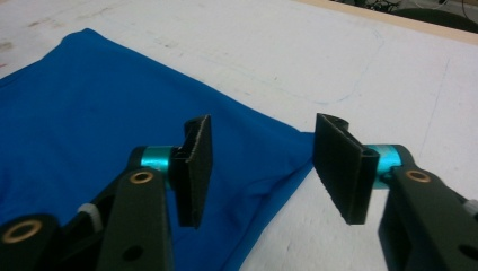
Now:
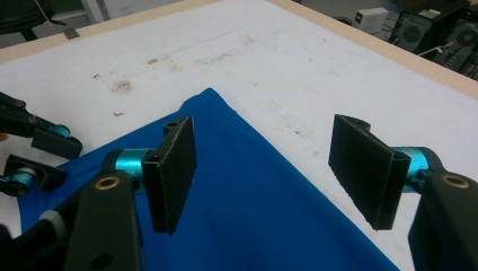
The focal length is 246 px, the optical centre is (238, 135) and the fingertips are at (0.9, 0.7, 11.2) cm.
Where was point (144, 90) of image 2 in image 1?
[26, 45]
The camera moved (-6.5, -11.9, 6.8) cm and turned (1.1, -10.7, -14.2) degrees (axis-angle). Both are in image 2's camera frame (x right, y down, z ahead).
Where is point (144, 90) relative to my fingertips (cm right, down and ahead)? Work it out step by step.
In image 1: (26, 45)
Lens distortion: small
With the camera's turn undone = (26, 45) rotated by (-1.1, 10.7, 14.2) degrees = (120, 23)
Shift in y = 23 - 90 = -67 px
Pixels from centre = 23 - 135 = -112 px
Depth = (focal length * move down - pixels from centre * move ahead) / shift = (246 * (-11.9) - (-112) * 6.8) / (-67) = (-2927.4 - (-761.6)) / (-67) = -2165.8 / (-67) = 32.3 cm
Right of the camera = (x - centre x) * depth / focal length = (144 - 238) * 32.3 / 246 = -12.3 cm
Down from the camera = (y - centre y) * depth / focal length = (90 - 135) * 32.3 / 246 = -5.9 cm
From the fingertips = (right, down, depth) - fingertips = (-12.3, -5.9, 32.3) - (0.9, 0.7, 11.2) = (-13.2, -6.6, 21.1) cm
Is that point where the fingertips would close? no
